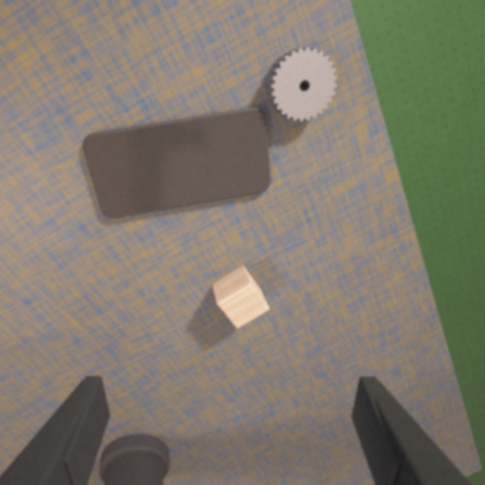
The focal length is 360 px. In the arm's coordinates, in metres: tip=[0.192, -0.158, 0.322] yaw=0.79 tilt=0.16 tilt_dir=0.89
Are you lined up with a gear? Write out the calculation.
Gear: at (311, 87)
Spot straight below the gripper: (185, 189)
Offset right in the picture ≈ 0.107 m
Offset up in the picture ≈ 0.082 m
Picture right, in the arm's axes = (cos(yaw), sin(yaw)) = (cos(0.79), sin(0.79)) = (0.704, 0.710)
Picture up, in the arm's axes = (-sin(yaw), cos(yaw)) = (-0.710, 0.704)
Move = offset right · picture right + offset up · picture up = 0.107 · (0.704, 0.710) + 0.082 · (-0.710, 0.704) = (0.017, 0.134) m
Goal = tip + move = (0.192, -0.158) + (0.017, 0.134) = (0.209, -0.024) m
Length of the move = √(0.017² + 0.134²) = 0.135 m
Lined up (within 0.02 m)? 0.135 ≥ 0.02, so no
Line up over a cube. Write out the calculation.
Cube: at (239, 297)
Spot straight below the gripper: (185, 189)
Offset right in the picture ≈ 0.043 m
Offset up in the picture ≈ -0.102 m
Picture right, in the arm's axes = (cos(yaw), sin(yaw)) = (cos(0.79), sin(0.79)) = (0.704, 0.710)
Picture up, in the arm's axes = (-sin(yaw), cos(yaw)) = (-0.710, 0.704)
Move = offset right · picture right + offset up · picture up = 0.043 · (0.704, 0.710) + (-0.102) · (-0.710, 0.704) = (0.103, -0.041) m
Goal = tip + move = (0.192, -0.158) + (0.103, -0.041) = (0.295, -0.199) m
Length of the move = √(0.103² + (-0.041)²) = 0.111 m
Lined up to begin with (within 0.02 m)? 0.111 ≥ 0.02, so no
